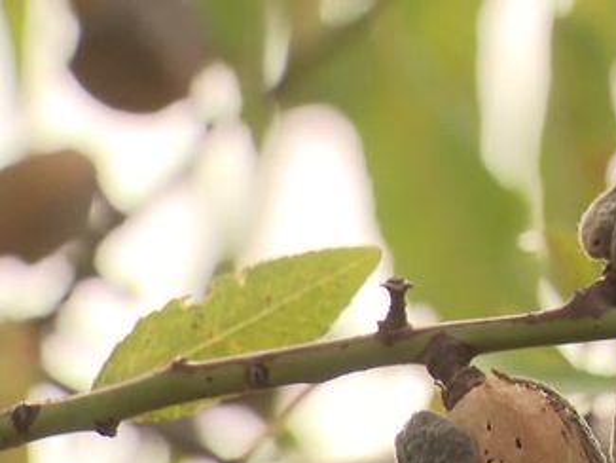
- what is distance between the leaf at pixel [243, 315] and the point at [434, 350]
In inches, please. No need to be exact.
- Around 2in.
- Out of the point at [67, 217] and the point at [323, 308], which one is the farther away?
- The point at [67, 217].
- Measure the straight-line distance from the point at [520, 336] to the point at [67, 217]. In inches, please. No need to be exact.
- Around 8in.
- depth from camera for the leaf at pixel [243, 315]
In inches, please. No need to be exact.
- Around 16in.
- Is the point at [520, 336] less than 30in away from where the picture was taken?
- Yes.
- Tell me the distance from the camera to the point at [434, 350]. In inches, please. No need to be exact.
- Around 15in.
